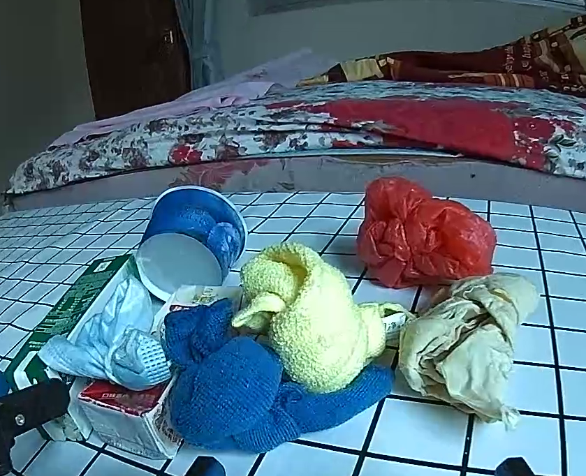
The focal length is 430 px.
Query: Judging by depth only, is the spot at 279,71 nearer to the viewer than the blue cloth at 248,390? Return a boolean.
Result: False
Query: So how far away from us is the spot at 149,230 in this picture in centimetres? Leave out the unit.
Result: 29.9
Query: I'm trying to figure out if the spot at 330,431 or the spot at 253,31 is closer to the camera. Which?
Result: spot at 330,431
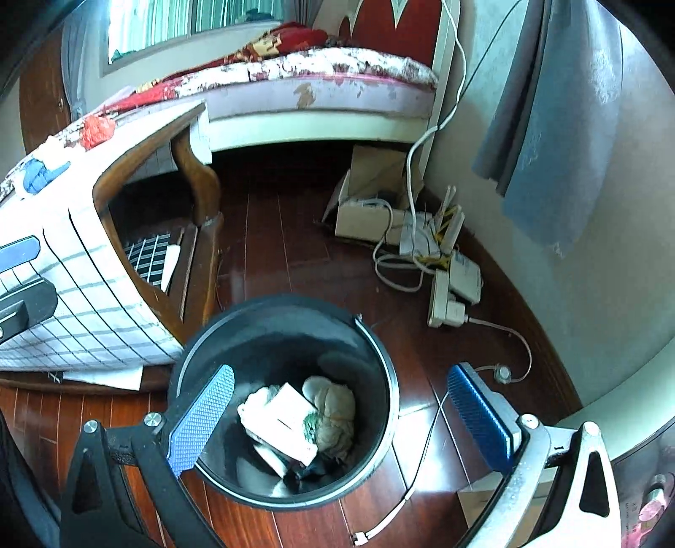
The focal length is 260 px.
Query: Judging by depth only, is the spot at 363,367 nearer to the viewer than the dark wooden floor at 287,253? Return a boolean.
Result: True
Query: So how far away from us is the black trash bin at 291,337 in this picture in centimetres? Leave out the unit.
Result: 35.6
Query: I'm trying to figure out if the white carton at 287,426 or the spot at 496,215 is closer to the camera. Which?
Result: white carton at 287,426
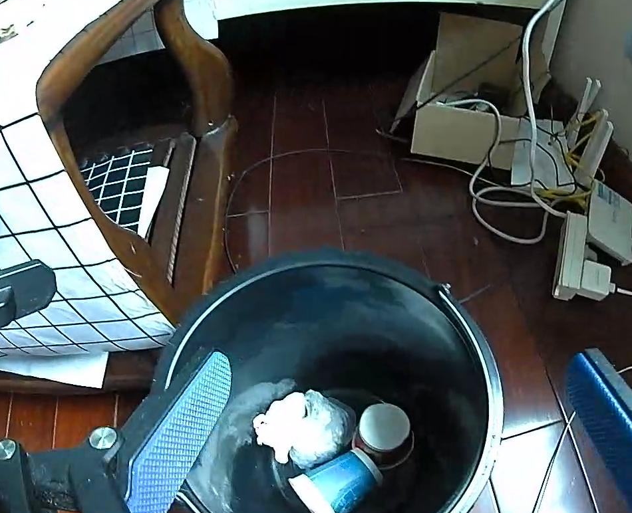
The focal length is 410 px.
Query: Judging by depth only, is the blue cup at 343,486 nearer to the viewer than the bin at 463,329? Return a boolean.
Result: False
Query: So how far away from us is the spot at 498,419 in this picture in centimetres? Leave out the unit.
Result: 22.5
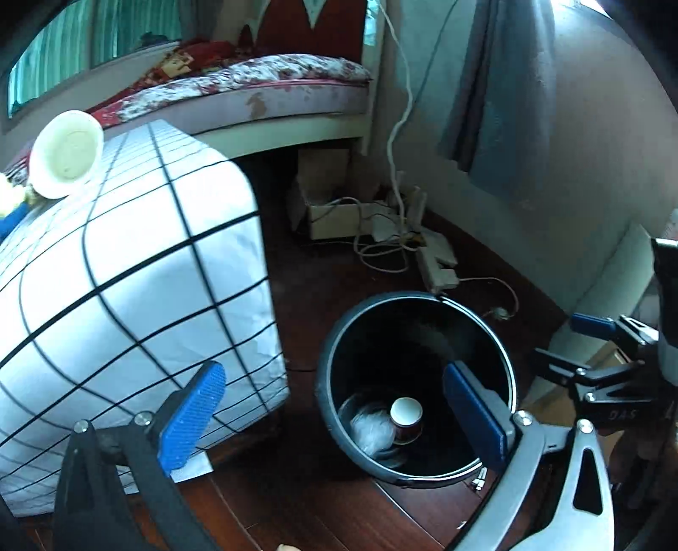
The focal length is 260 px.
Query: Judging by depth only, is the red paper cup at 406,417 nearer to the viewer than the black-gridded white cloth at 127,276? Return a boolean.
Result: False
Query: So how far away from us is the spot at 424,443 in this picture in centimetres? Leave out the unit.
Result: 35.6
